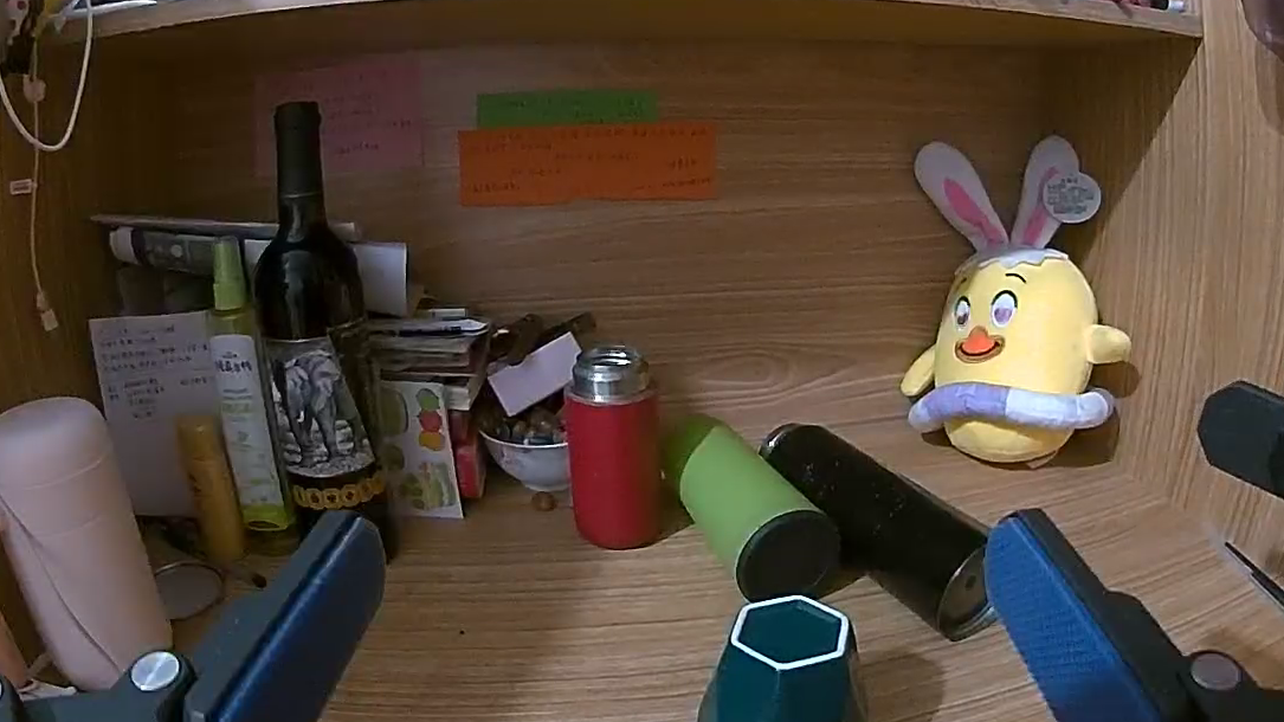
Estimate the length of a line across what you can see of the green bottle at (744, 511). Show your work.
Real size: about 6.1 cm
Edge pixels: (705, 540), (787, 481)
Apparent size = sqrt((787 - 705)^2 + (540 - 481)^2) = 101 px
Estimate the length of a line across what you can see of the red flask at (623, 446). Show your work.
Real size: about 6.0 cm
Edge pixels: (567, 450), (659, 445)
Apparent size = sqrt((659 - 567)^2 + (450 - 445)^2) = 92 px
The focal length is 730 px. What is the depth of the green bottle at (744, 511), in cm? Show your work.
Distance = focal length * real size / apparent size = 730 * 6.1 / 101 = 44.1 cm
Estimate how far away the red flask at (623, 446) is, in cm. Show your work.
Distance = focal length * real size / apparent size = 730 * 6.0 / 92 = 47.6 cm
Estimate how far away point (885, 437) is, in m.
0.639
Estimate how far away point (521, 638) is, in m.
0.374
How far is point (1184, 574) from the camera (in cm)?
38.1
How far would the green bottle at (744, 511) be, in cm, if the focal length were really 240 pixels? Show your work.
Distance = focal length * real size / apparent size = 240 * 6.1 / 101 = 14.5 cm
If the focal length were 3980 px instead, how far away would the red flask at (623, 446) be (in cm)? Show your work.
Distance = focal length * real size / apparent size = 3980 * 6.0 / 92 = 259.6 cm
